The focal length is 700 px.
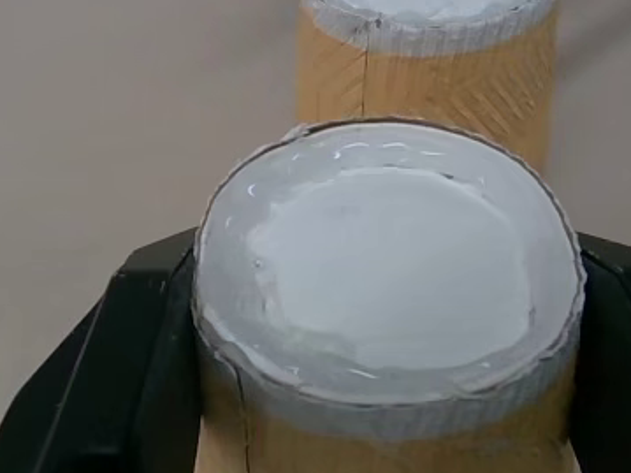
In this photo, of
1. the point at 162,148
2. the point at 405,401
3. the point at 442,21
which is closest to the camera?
the point at 405,401

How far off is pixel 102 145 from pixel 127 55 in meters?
0.05

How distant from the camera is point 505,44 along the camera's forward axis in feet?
0.39

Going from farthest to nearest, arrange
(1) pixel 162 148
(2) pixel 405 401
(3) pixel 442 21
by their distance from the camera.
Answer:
(1) pixel 162 148 > (3) pixel 442 21 > (2) pixel 405 401

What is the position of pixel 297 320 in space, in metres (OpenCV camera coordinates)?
(-0.002, 0.009, 0.076)

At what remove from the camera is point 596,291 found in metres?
0.08

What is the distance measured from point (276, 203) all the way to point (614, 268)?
0.134 ft

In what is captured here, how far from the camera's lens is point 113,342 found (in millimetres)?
69

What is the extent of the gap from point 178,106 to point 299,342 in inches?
6.73

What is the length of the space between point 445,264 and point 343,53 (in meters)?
0.05

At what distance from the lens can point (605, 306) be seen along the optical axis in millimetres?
78

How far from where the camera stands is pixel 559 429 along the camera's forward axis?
0.08 meters

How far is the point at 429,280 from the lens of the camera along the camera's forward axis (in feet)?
0.26

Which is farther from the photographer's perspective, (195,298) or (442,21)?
(442,21)

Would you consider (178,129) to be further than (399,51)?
Yes

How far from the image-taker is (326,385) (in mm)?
70

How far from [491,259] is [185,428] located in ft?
0.13

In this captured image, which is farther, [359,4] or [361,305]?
[359,4]

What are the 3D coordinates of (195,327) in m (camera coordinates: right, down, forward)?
(-0.013, 0.010, 0.079)

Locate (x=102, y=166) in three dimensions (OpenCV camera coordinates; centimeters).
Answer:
(-6.5, -2.2, 21.5)

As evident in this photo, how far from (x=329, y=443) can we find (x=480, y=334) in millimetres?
19

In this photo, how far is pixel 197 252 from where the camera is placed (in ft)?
0.28

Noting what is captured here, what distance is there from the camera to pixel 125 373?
2.59 inches
